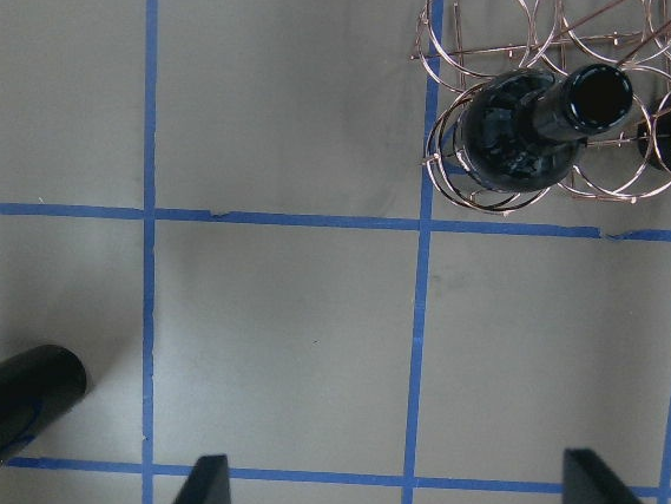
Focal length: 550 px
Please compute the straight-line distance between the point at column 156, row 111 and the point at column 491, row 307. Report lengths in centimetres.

Approximately 34.2 cm.

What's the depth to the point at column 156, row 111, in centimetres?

Depth: 48.2 cm.

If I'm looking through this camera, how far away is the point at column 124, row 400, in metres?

Looks like 0.511 m.

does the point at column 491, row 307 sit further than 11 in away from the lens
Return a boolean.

true

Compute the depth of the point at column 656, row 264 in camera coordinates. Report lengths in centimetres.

47.2 cm or so.

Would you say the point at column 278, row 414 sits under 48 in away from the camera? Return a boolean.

true

